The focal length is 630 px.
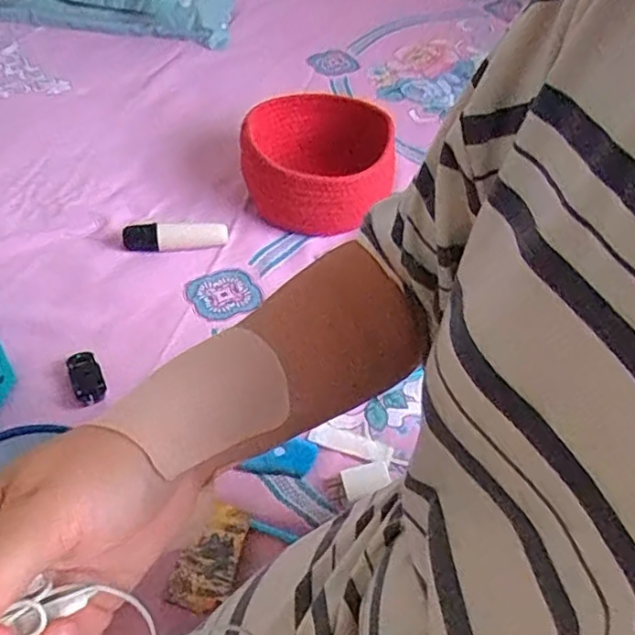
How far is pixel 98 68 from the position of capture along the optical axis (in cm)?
111.8

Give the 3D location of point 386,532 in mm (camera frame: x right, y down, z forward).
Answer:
(43, 135, 393)

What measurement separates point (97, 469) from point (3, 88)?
1078mm

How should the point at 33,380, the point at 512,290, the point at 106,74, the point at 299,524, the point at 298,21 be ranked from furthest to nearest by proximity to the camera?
the point at 298,21
the point at 106,74
the point at 33,380
the point at 299,524
the point at 512,290

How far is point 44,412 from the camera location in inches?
25.58

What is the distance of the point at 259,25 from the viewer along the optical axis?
1.231 meters

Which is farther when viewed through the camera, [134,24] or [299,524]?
[134,24]

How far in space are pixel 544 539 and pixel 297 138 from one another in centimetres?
71.2

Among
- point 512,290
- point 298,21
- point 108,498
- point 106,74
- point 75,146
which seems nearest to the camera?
point 108,498

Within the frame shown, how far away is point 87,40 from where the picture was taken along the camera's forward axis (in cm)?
118.5

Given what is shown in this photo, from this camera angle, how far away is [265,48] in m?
1.162

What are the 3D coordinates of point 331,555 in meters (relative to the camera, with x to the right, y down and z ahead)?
(0.010, 0.163, 0.429)

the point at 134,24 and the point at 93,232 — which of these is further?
the point at 134,24

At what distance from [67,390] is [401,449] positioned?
364 mm

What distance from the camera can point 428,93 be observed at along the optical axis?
1.068 meters

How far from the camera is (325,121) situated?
87.6cm

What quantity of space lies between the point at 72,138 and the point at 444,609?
921 mm

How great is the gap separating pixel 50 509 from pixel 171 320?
557mm

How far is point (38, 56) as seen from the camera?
44.70 inches

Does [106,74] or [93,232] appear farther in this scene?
[106,74]

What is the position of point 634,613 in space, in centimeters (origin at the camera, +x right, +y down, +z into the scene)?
(10.5, 9.8, 20.7)

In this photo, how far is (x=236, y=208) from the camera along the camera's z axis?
34.58 inches

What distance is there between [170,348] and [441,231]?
0.461 meters
